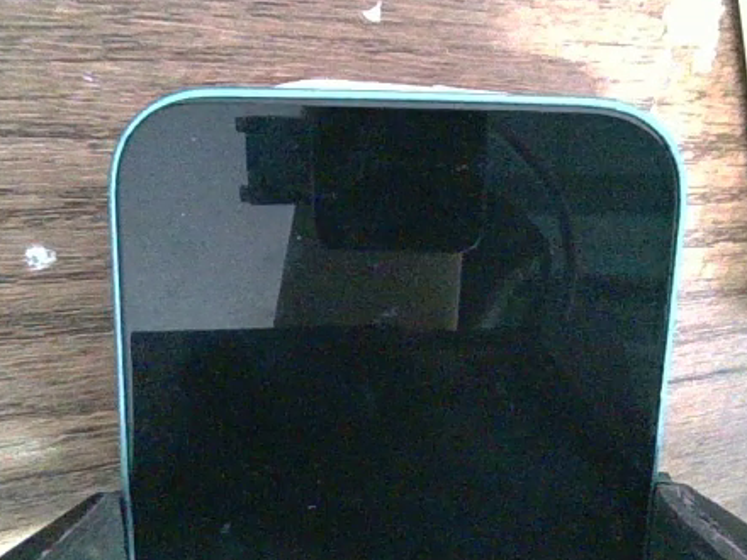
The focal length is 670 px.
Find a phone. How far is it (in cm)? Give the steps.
Pixel: (396, 297)
Edge pixels: (121, 386), (662, 386)
Size in the image = 662 - 121 = 541 px
Physical size ≈ 6.9 cm
Depth = focal length × physical size / size in the image = 670 × 6.9 / 541 = 8.5 cm
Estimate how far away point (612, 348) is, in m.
0.085
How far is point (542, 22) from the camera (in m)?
0.113
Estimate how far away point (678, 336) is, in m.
0.148
